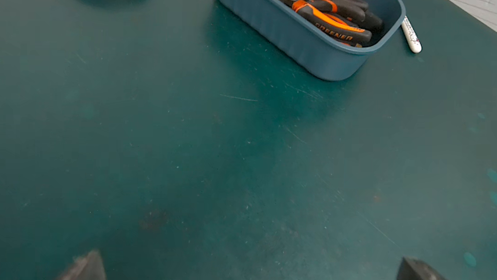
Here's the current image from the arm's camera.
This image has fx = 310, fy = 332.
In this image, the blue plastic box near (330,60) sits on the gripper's right.
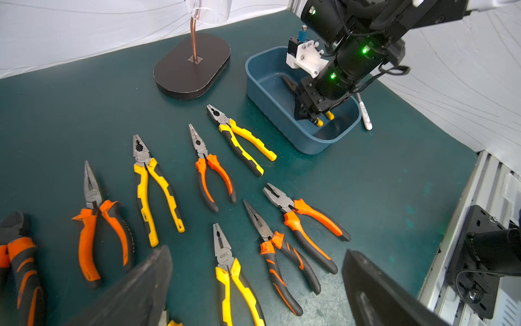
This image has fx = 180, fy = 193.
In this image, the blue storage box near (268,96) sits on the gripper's right.
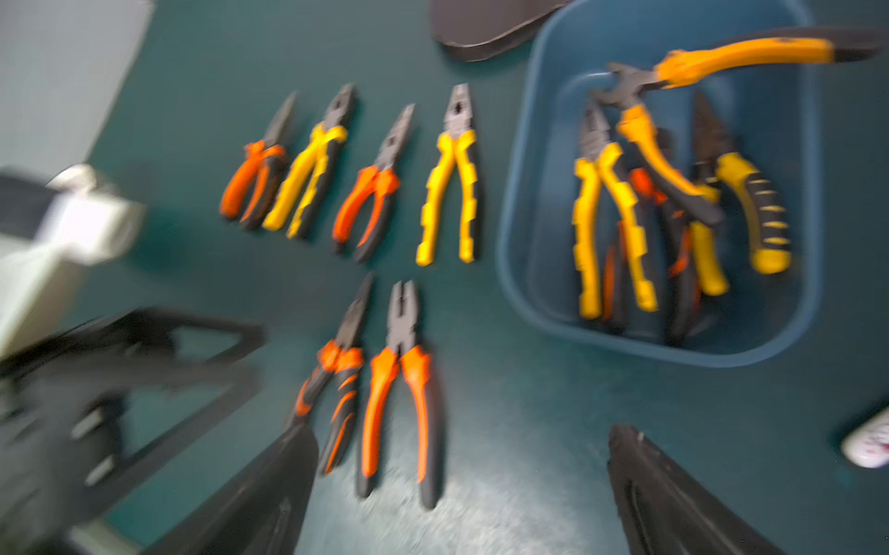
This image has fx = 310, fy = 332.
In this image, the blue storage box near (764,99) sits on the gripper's right.
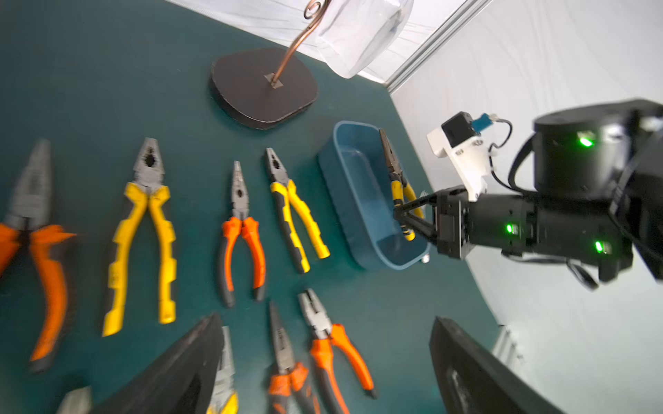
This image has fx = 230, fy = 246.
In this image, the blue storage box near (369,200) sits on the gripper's right.
